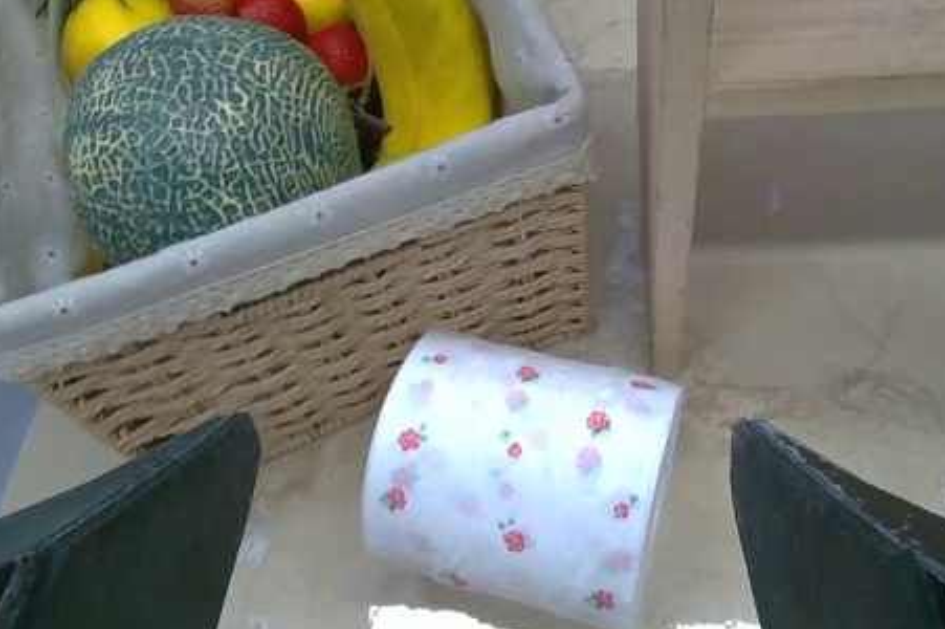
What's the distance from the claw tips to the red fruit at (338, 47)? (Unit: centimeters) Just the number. 35.6
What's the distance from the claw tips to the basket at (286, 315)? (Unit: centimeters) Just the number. 22.5
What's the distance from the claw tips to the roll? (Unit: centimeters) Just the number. 17.3
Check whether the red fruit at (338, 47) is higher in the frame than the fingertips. yes
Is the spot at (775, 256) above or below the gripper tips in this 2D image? above
